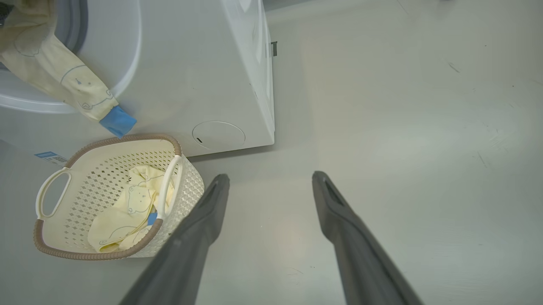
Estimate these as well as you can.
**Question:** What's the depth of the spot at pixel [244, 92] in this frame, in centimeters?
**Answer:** Looks like 33 cm.

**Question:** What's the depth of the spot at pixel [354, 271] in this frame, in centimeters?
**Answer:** Depth: 6 cm.

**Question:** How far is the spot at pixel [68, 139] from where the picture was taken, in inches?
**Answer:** Somewhere near 17 in.

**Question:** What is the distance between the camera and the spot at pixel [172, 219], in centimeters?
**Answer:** Somewhere near 34 cm.

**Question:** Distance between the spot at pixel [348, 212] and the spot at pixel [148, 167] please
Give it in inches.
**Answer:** Just about 20 in.

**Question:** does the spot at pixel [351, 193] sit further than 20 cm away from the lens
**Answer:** Yes

